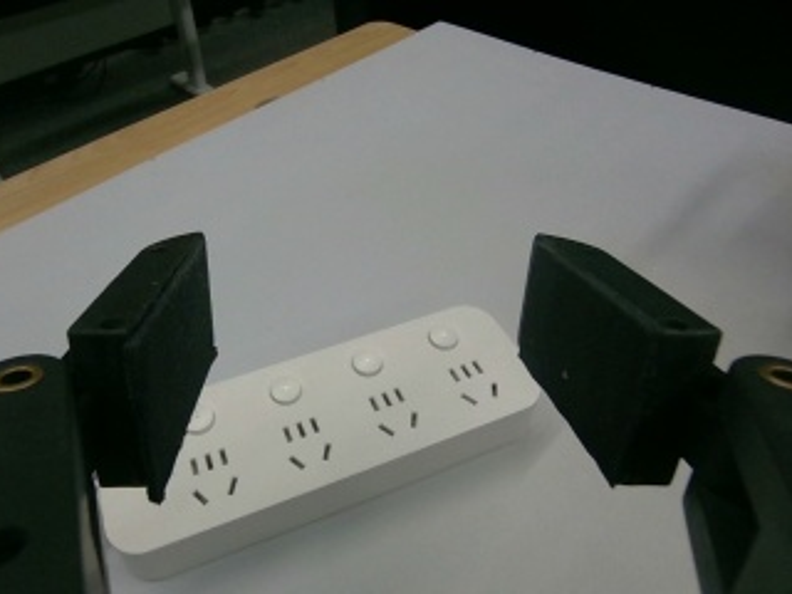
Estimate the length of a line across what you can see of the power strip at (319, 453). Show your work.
Real size ≈ 7.1 cm
Edges: (284, 364), (340, 507)
Size in pixels = sqrt((340 - 284)^2 + (507 - 364)^2) = 154 px
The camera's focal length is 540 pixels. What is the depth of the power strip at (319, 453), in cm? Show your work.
Distance from the camera = focal length * real size / size in pixels = 540 * 7.1 / 154 = 24.9 cm
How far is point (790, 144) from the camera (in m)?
0.44
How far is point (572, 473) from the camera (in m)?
0.26
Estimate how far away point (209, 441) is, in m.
0.24
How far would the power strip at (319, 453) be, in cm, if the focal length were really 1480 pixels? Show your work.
Distance from the camera = focal length * real size / size in pixels = 1480 * 7.1 / 154 = 68.2 cm
